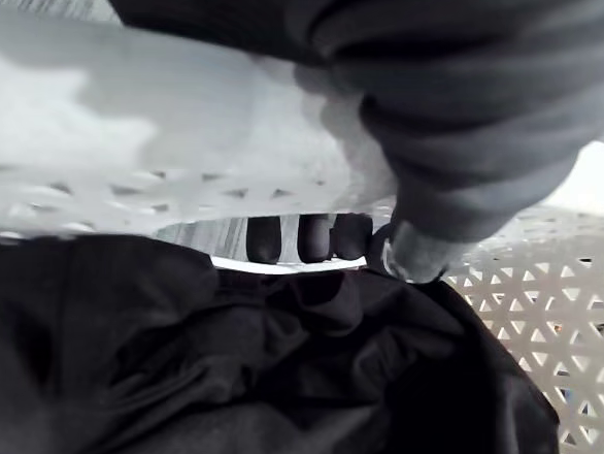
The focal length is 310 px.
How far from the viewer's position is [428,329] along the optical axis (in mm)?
150

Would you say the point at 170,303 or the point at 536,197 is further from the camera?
the point at 170,303

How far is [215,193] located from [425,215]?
0.154 ft

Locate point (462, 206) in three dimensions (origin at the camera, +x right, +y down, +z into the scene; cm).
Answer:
(3.2, -0.4, 6.1)

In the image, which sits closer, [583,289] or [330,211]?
[330,211]

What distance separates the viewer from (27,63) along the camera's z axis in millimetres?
47

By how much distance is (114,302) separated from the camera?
90 millimetres

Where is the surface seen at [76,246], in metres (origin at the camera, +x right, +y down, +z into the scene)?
(-0.066, 0.006, 0.093)

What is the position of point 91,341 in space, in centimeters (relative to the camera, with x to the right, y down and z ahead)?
(-5.8, 3.1, 8.6)

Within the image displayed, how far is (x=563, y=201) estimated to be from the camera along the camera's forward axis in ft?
0.29

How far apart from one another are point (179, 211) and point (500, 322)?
196 millimetres

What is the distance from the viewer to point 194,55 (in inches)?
2.06

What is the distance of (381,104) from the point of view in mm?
54

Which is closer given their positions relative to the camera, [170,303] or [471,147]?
[471,147]

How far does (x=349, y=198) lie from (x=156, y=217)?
0.166 ft

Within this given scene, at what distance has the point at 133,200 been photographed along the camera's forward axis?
0.07 meters

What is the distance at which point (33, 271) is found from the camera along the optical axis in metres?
0.09

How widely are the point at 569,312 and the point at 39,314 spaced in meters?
0.22

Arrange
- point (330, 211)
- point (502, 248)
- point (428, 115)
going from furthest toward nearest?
1. point (502, 248)
2. point (330, 211)
3. point (428, 115)

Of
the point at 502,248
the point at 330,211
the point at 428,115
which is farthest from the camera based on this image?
the point at 502,248

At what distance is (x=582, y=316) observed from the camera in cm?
15.4

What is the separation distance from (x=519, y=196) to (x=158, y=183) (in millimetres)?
71

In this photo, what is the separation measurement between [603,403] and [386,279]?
11.0cm
